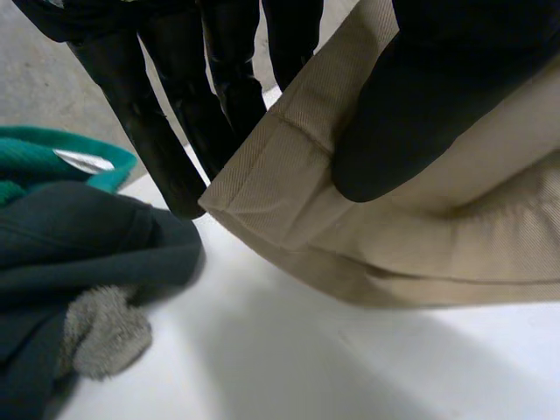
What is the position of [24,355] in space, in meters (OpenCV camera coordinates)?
(-0.131, 0.073, 0.174)

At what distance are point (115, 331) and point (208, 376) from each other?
0.066 metres

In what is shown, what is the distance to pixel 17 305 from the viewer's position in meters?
0.189

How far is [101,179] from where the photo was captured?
244 millimetres

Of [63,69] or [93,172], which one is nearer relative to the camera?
[93,172]

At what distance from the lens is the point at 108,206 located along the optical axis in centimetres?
21.5

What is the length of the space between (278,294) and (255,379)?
0.160 ft

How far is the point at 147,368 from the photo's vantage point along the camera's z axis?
0.186 m

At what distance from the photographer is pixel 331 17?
728 mm

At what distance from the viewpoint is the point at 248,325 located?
18.4 centimetres

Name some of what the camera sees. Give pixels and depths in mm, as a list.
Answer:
- dark garment (80, 254): 205 mm
- grey sock (101, 332): 194 mm

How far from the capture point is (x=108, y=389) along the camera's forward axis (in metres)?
0.185

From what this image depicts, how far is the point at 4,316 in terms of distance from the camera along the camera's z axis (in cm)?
18.3

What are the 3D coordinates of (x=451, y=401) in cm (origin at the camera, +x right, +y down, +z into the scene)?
(6.6, 7.3, 13.1)

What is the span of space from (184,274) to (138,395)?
0.076m

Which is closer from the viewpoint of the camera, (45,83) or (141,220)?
(141,220)

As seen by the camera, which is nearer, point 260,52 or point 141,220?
point 141,220
